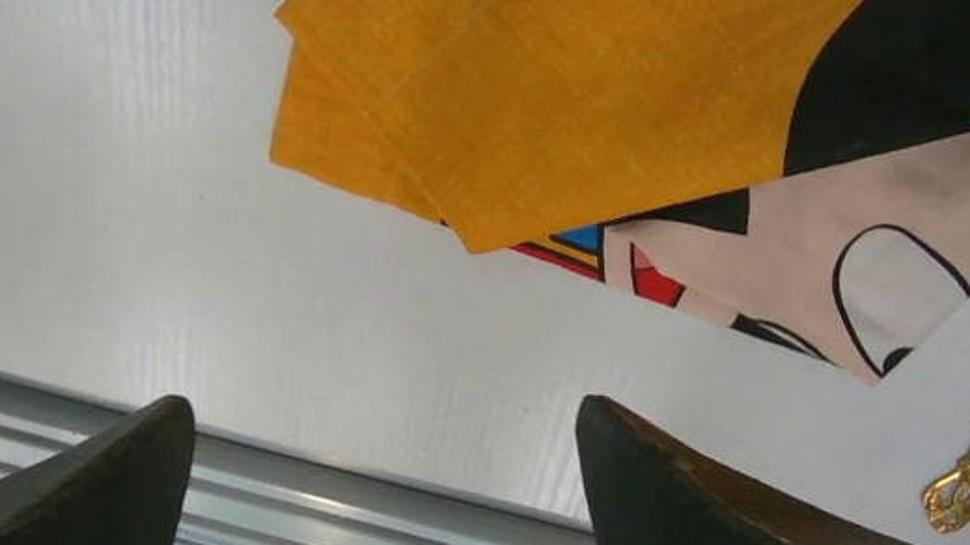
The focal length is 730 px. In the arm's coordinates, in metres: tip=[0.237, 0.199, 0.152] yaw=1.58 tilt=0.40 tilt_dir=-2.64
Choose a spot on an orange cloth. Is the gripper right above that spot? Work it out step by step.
Orange cloth: at (553, 41)
Where the gripper would land: (457, 183)
Error right in the image ≈ 0.027 m
Error up in the image ≈ 0.049 m
Image right, in the arm's axes = (cos(yaw), sin(yaw)) = (cos(1.58), sin(1.58)) = (-0.009, 1.000)
Image up, in the arm's axes = (-sin(yaw), cos(yaw)) = (-1.000, -0.009)
Move = error right × image right + error up × image up = 0.027 × (-0.009, 1.000) + 0.049 × (-1.000, -0.009) = (-0.049, 0.027) m
Target = tip + move = (0.237, 0.199) + (-0.049, 0.027) = (0.188, 0.226) m
Distance to move = √((-0.049)² + 0.027²) = 0.056 m
Lined up (within 0.02 m)? 0.056 ≥ 0.02, so no
